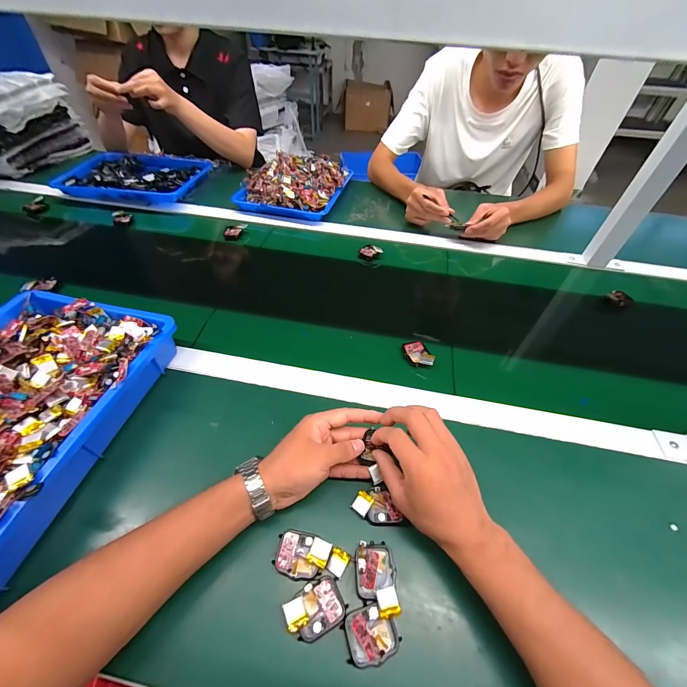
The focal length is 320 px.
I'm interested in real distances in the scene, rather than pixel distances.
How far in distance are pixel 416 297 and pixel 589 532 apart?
2.878 feet

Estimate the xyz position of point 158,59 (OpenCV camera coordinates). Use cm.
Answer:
(-50.0, -76.7, 85.5)

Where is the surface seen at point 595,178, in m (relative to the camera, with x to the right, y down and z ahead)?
(1.698, -1.111, 2.133)

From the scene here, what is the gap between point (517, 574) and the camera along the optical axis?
262 millimetres

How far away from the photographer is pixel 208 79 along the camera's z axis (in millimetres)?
886

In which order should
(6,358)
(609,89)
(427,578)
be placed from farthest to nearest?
(609,89)
(6,358)
(427,578)

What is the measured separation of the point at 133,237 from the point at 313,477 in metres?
1.70

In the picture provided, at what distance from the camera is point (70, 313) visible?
1.436ft

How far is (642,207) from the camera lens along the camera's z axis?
0.57 meters

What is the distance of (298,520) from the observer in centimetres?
33.4

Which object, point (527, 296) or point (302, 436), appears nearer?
point (302, 436)

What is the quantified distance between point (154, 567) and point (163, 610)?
55 millimetres

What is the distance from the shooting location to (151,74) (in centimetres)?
69.3

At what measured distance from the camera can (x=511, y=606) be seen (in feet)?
0.83

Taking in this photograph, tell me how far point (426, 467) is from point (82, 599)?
0.929 feet

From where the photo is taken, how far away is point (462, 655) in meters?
0.28

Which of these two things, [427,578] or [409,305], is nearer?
[427,578]

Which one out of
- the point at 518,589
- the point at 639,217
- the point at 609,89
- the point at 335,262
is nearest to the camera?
the point at 518,589

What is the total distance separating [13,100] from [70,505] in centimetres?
99.4

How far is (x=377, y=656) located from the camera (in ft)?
0.88

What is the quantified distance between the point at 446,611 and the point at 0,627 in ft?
1.16

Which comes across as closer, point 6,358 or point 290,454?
point 290,454

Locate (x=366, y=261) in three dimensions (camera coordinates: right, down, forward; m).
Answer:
(0.048, -0.175, 0.676)
